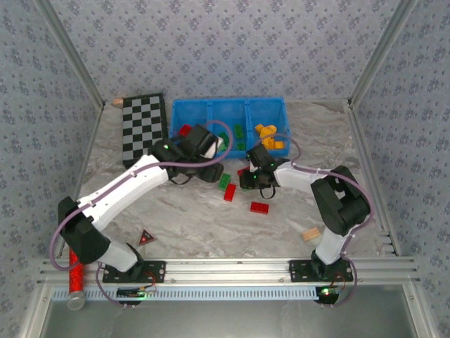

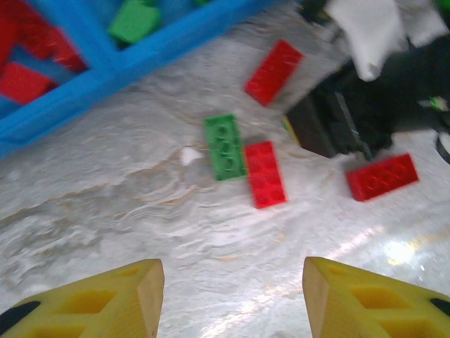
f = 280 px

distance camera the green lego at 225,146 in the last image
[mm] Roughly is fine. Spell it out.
Two hundred seventy-four millimetres

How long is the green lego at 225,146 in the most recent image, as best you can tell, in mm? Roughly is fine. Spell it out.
Sixty-three millimetres

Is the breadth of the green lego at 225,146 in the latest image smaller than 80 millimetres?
Yes

